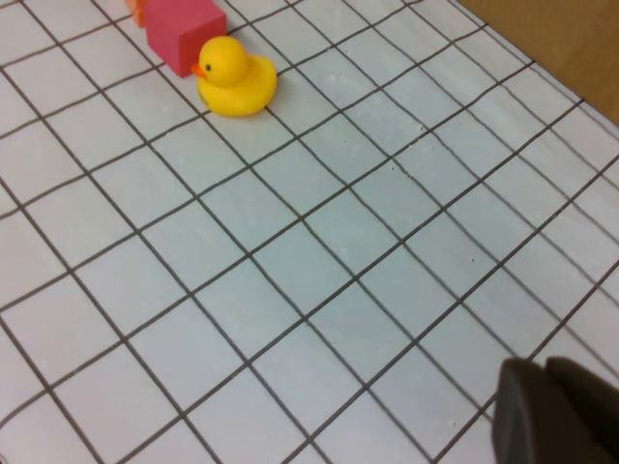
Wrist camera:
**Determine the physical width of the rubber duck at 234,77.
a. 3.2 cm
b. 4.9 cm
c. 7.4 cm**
b

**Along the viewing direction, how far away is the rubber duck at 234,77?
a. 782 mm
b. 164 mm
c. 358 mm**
c

